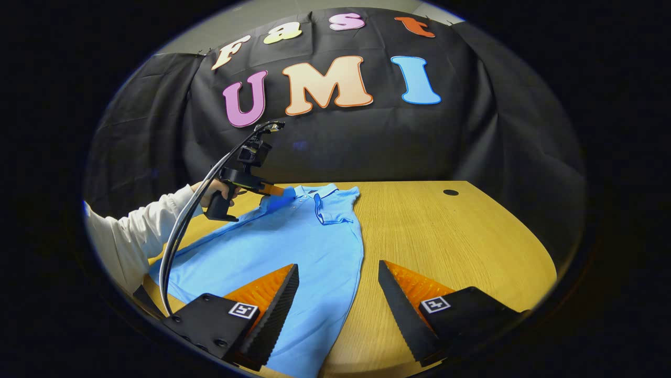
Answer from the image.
### Pixel column 364, row 163 is how far from the camera in inches? Roughly is fine. Leave out the unit.
26

### Taking depth into account, what's the distance between pixel column 210, row 111 and pixel column 288, row 219 in inches? Roughly is fine. Leave out the unit.
34

### Pixel column 259, row 232 — depth in inches? Roughly is fine. Leave out the unit.
14

### Farther one, pixel column 443, row 200 or pixel column 318, row 92?
pixel column 318, row 92

### What's the spatial distance between pixel column 364, row 163 and pixel column 259, row 232 in inches? Roughly is fine. Leave out the unit.
19

### Which has the larger depth value, pixel column 210, row 111 or pixel column 288, row 219?
pixel column 210, row 111

### Depth estimate for pixel column 438, row 291, please. Answer in inches. Roughly is fine. Leave out the unit.
3

